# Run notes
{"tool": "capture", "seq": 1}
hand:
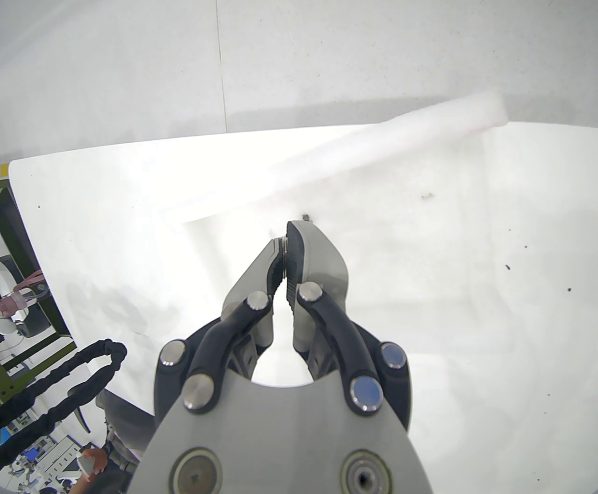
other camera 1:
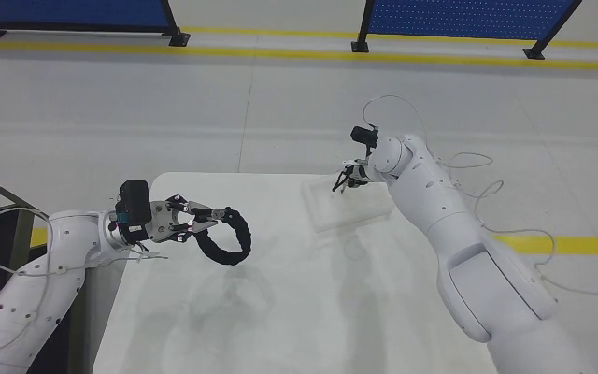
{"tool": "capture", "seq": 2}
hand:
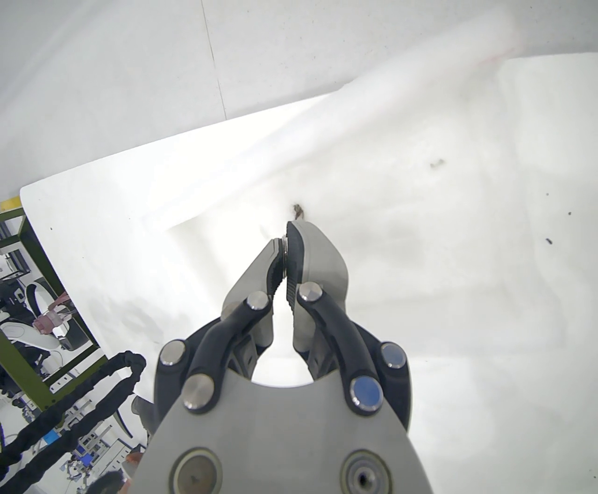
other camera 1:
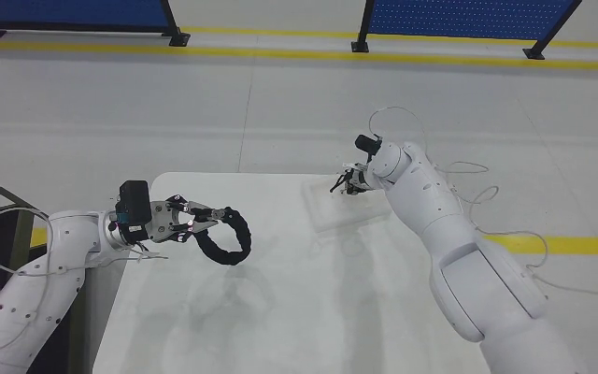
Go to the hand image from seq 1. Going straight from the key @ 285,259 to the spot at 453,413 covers 27 cm.
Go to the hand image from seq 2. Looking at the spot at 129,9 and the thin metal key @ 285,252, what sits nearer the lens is the thin metal key @ 285,252.
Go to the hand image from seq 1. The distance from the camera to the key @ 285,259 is 12 cm.
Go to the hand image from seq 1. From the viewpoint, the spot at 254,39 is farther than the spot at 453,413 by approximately 46 cm.
